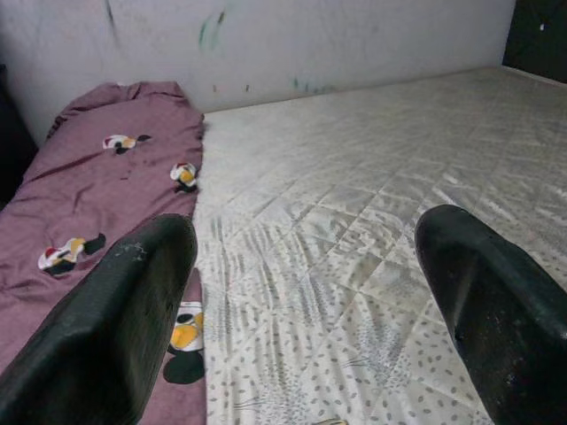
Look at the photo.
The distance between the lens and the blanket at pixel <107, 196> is 0.824 m.
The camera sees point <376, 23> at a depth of 1.264 m.
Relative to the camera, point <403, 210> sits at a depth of 0.712 m.
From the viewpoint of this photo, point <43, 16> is 1.081 m away.
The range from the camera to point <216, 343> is 0.506 m.
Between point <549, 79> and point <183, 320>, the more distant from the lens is point <549, 79>.
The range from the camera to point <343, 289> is 0.562 m.
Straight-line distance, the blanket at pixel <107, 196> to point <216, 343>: 0.495 m.
